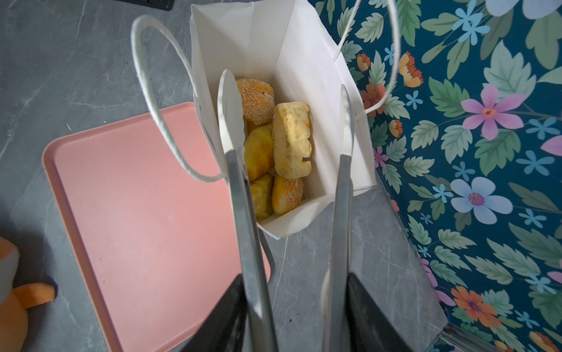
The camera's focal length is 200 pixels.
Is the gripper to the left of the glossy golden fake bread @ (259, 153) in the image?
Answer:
No.
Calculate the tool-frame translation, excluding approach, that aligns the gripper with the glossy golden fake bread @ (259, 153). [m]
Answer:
Left: 0.052 m; down: 0.033 m.
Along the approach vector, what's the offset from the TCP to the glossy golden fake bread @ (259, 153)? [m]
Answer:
0.232 m.
